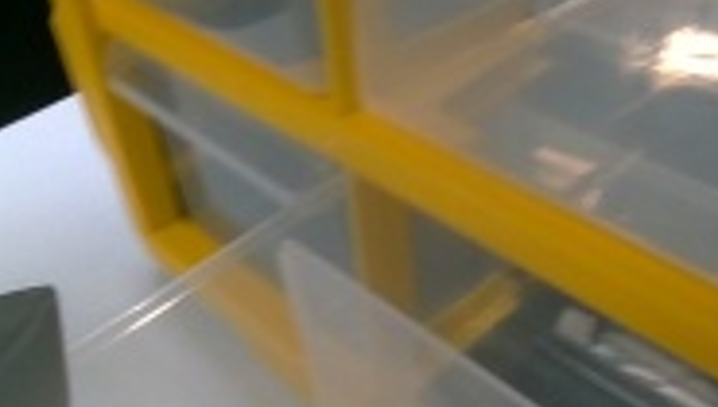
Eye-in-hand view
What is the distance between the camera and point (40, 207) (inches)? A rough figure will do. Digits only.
15
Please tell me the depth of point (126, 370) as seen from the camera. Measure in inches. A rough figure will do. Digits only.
7
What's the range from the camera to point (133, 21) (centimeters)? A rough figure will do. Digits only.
26
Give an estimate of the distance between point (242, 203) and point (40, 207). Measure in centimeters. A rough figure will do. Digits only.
15
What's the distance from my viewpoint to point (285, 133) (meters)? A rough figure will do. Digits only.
0.22
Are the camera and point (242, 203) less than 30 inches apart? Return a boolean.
True
